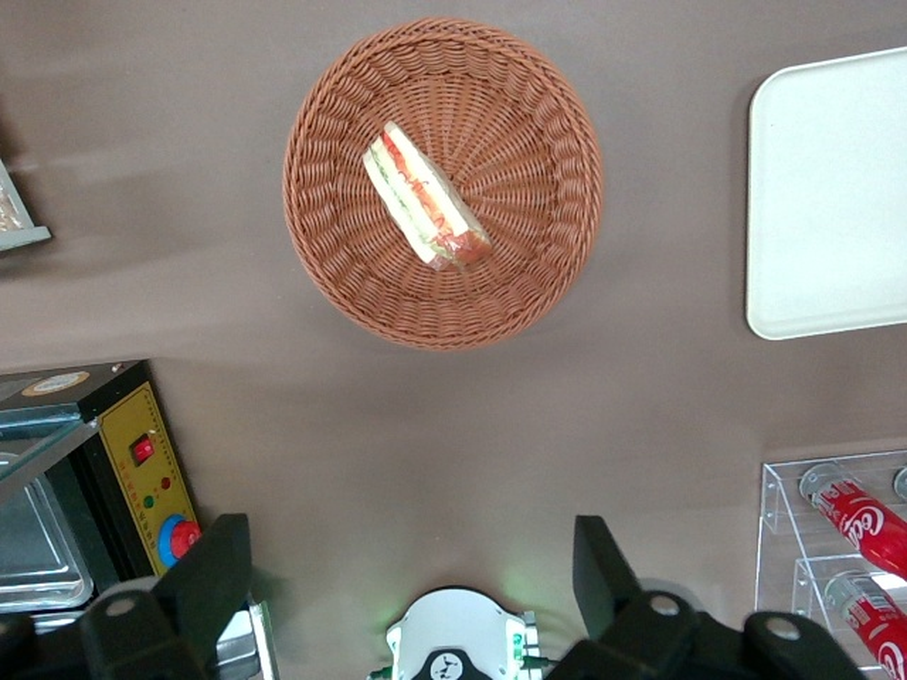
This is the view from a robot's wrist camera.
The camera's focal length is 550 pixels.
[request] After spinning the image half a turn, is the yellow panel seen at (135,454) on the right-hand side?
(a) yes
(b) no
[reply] (a) yes
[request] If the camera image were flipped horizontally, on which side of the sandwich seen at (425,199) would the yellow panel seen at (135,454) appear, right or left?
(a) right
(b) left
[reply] (a) right
